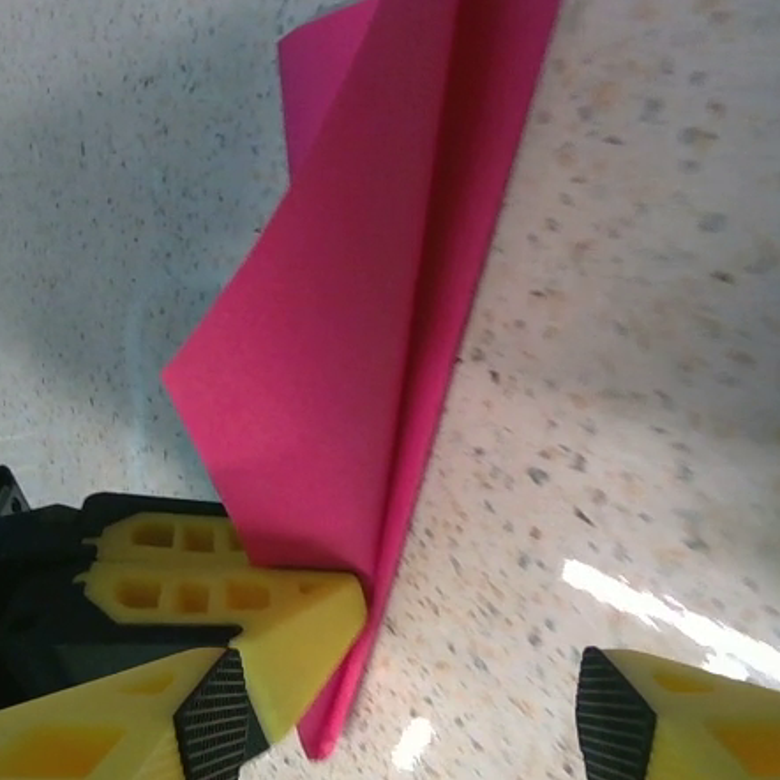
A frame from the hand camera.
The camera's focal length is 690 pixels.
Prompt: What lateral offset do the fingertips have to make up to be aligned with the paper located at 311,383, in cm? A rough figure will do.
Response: 2 cm left or so.

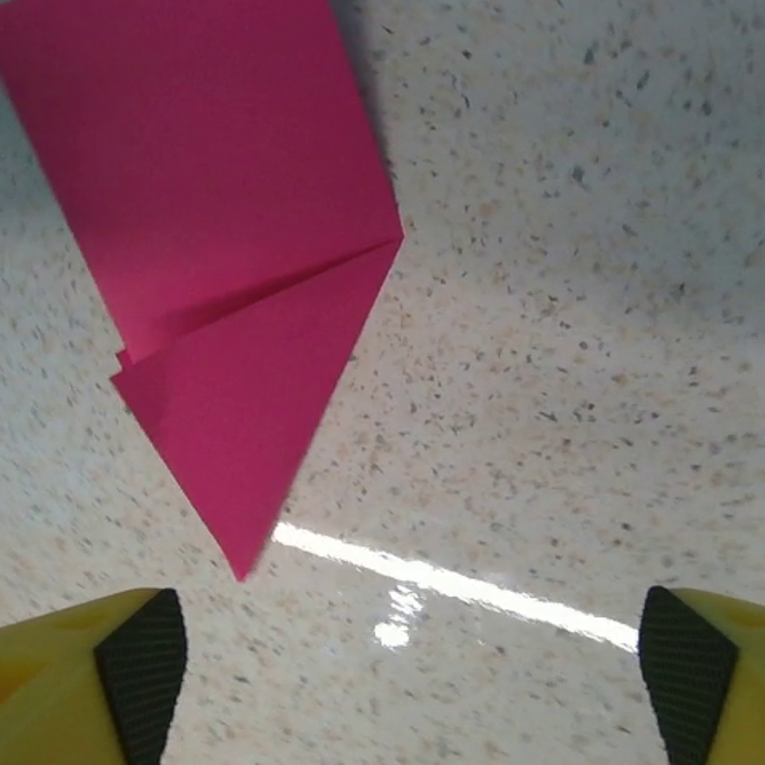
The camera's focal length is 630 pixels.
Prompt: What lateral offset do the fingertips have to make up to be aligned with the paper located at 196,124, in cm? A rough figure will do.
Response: 6 cm left or so.

